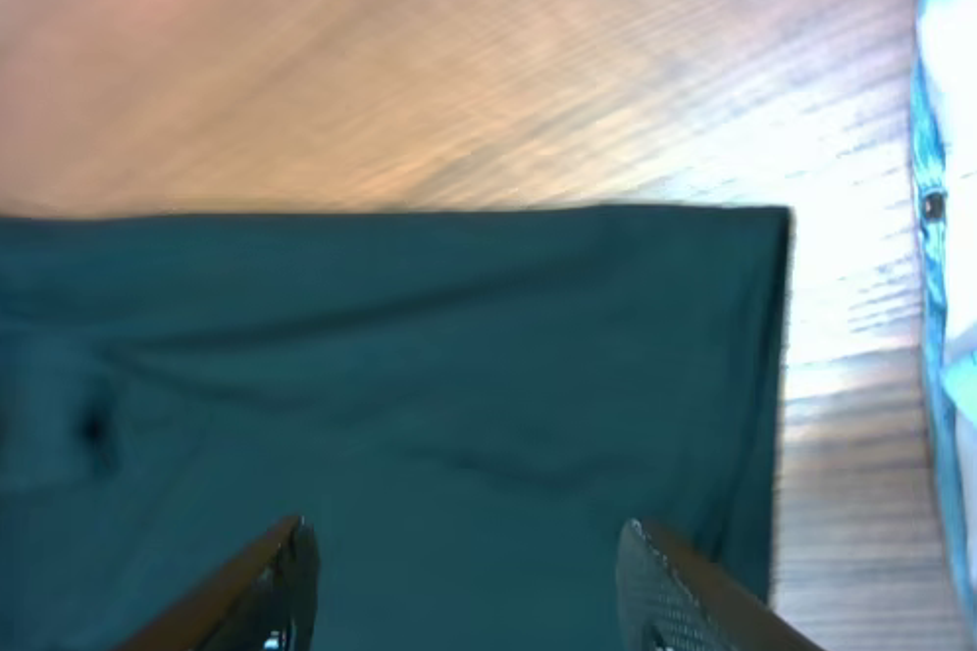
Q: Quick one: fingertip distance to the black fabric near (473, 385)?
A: around 19.8 cm
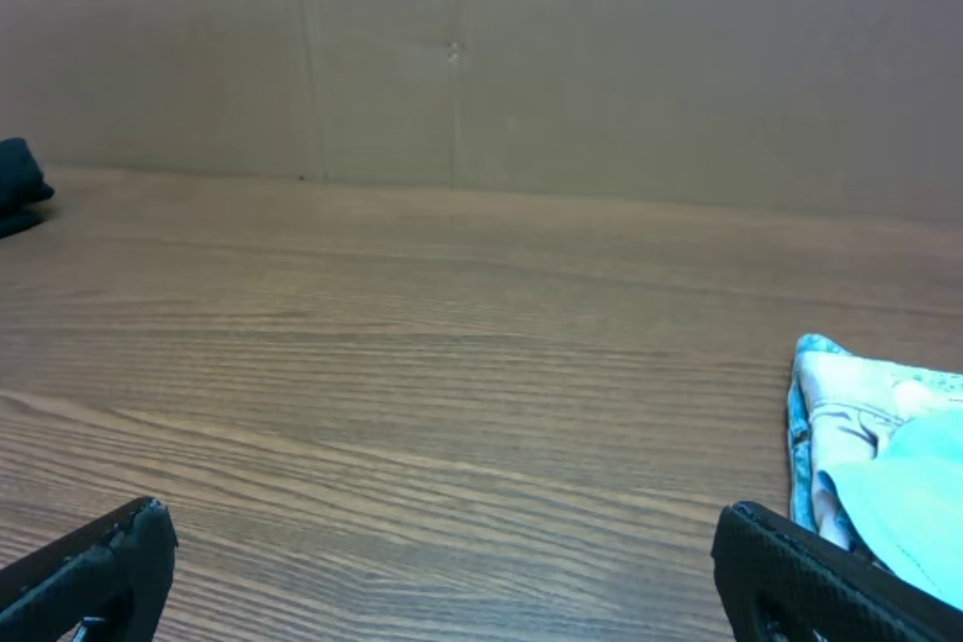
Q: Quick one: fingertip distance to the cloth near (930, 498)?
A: around 25.0 cm
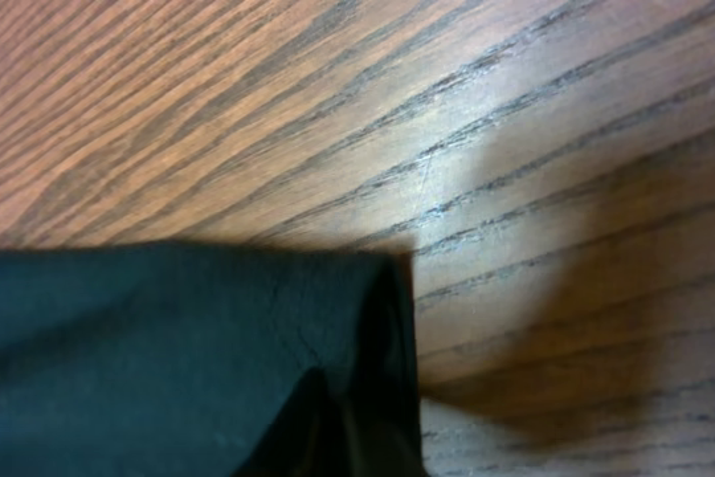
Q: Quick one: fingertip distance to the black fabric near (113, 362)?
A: around 8.5 cm
